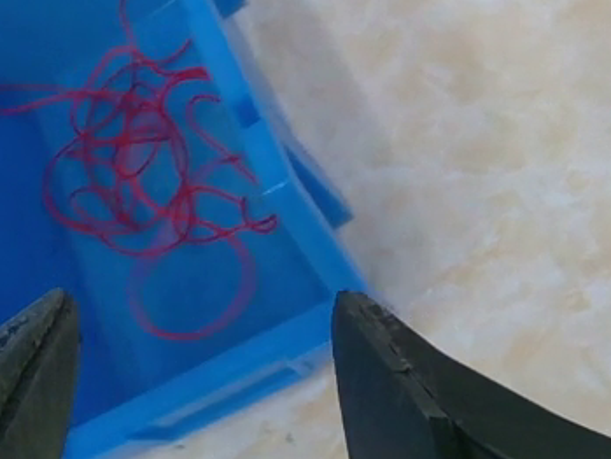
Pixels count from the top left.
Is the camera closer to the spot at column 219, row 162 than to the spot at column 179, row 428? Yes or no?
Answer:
No
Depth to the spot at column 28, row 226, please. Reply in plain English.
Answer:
It's about 0.358 meters away.
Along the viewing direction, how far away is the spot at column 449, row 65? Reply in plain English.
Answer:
Somewhere near 0.352 meters.
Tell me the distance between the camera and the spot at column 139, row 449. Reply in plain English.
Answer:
It's 0.324 meters away.
